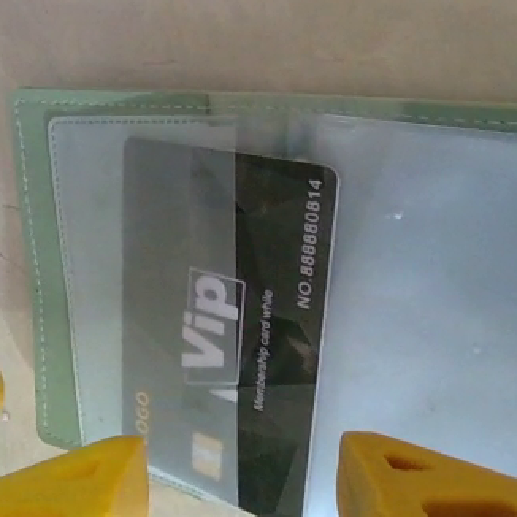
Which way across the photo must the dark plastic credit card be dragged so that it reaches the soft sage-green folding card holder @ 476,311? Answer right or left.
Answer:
right
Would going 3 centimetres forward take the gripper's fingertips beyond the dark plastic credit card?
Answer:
no
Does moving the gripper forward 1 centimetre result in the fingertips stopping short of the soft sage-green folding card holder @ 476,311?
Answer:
yes
